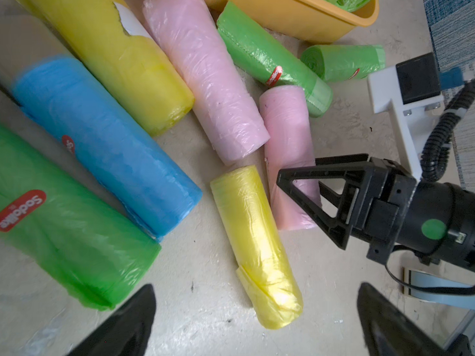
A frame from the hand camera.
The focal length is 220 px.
gap fingertips the short yellow roll at (254, 229) ... 0.083 m
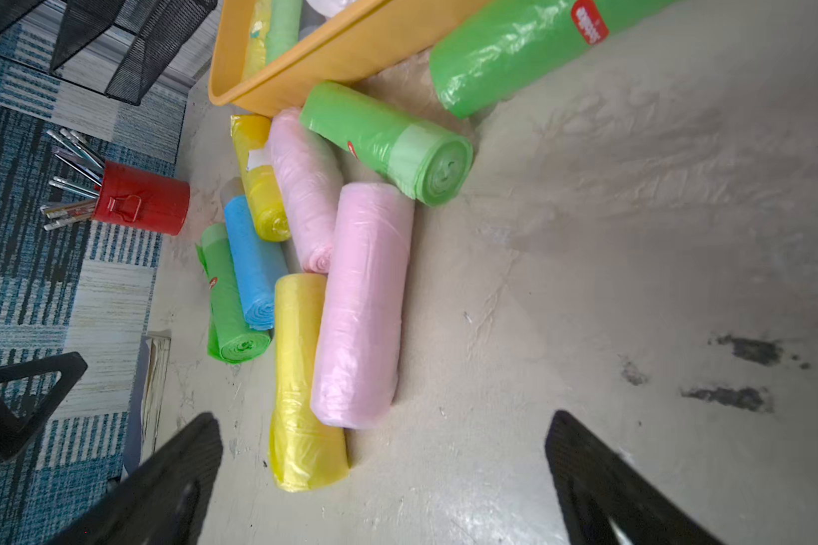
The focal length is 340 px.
gap fingertips the pink roll at (360, 305) ... 0.107 m
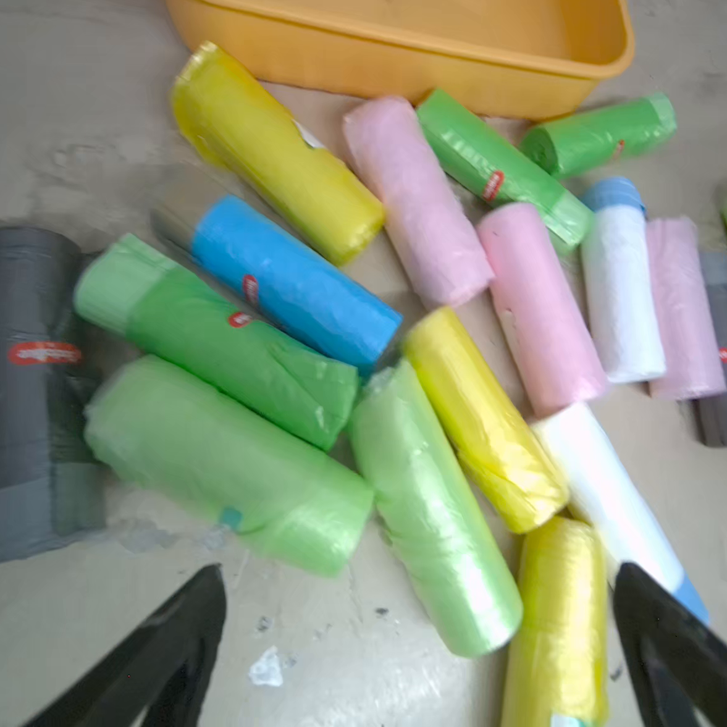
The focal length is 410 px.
gap fingertips the yellow roll at (554, 614) ... 0.170 m
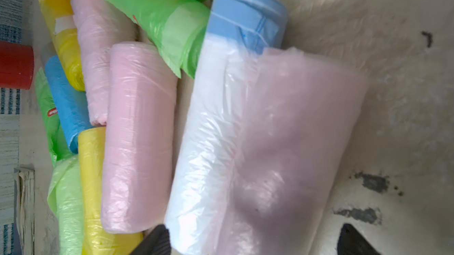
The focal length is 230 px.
gap fingertips the white roll at (205, 138) ... 0.056 m
